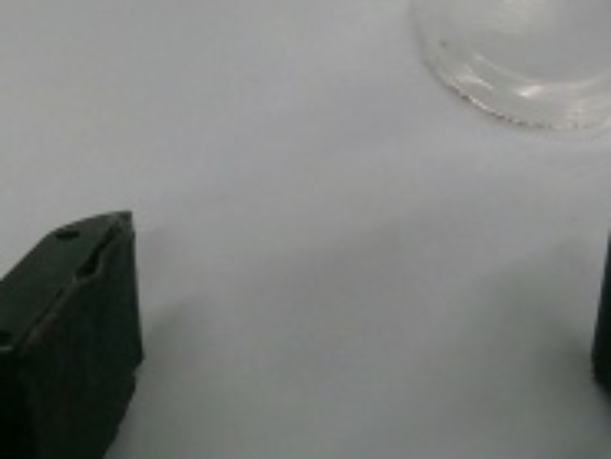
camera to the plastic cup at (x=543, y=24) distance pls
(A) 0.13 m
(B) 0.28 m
(A) 0.13 m
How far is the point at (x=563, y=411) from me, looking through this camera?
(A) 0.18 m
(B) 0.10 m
(B) 0.10 m
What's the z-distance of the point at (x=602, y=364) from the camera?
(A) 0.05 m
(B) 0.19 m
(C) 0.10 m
(C) 0.10 m
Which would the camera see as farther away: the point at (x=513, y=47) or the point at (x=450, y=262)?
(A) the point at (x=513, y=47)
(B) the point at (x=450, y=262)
(A) the point at (x=513, y=47)
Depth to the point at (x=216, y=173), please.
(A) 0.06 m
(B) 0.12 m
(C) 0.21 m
(B) 0.12 m
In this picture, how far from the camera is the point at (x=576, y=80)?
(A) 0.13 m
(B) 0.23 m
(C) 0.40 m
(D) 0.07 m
(A) 0.13 m
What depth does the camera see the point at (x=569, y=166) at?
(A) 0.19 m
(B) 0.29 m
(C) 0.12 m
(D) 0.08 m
(C) 0.12 m
